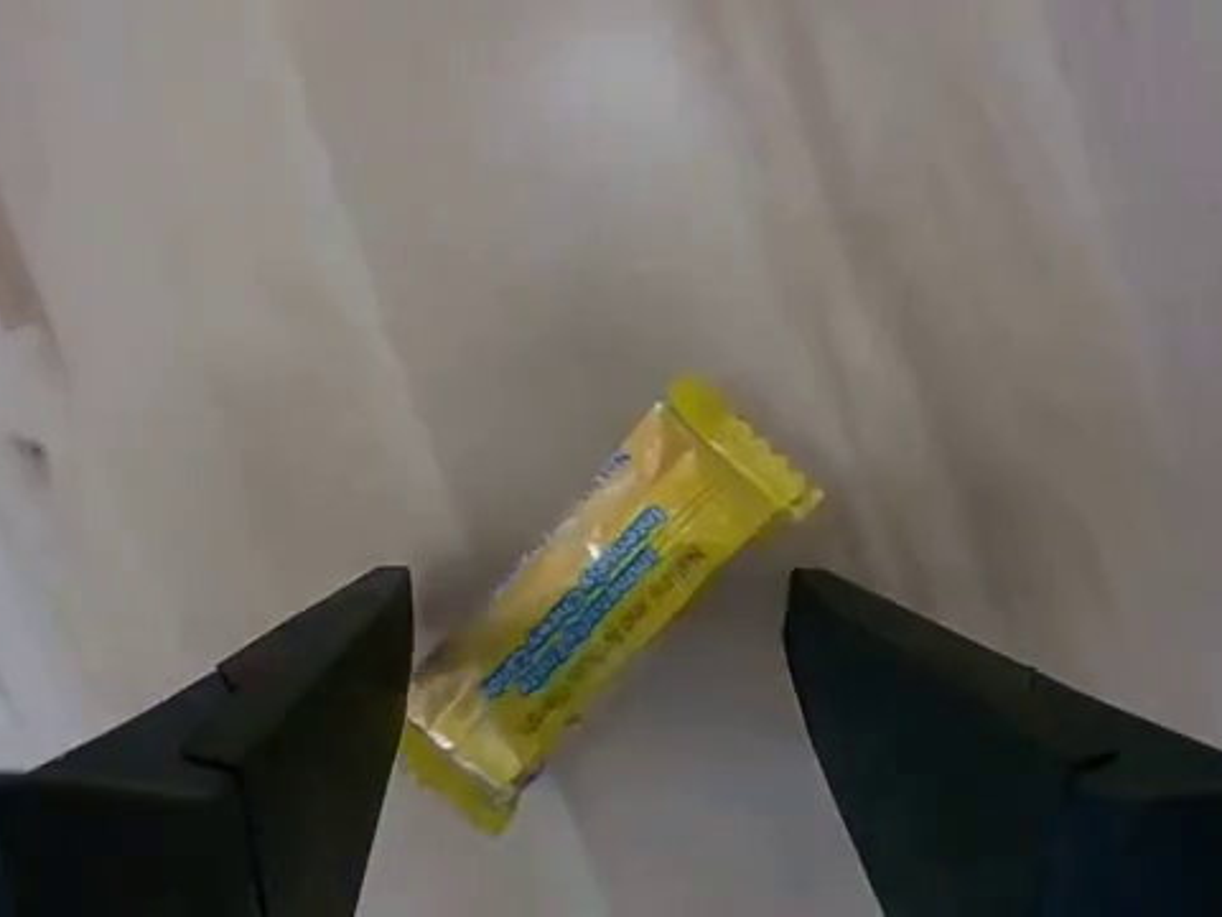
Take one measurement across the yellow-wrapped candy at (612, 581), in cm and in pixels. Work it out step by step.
Real span ≈ 6.0 cm
Edges: (422, 781), (754, 433)
Apparent span = √((754 − 422)² + (781 − 433)²) = 481 px
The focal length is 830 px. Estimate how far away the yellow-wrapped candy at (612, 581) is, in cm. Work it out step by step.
Distance from the camera = focal length × real span ÷ apparent span = 830 × 6.0 ÷ 481 = 10.4 cm
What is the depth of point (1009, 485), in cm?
10.4
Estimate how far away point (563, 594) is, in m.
0.102
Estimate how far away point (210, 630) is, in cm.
11.5
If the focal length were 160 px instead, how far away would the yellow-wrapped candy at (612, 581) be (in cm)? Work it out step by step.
Distance from the camera = focal length × real span ÷ apparent span = 160 × 6.0 ÷ 481 = 2.0 cm
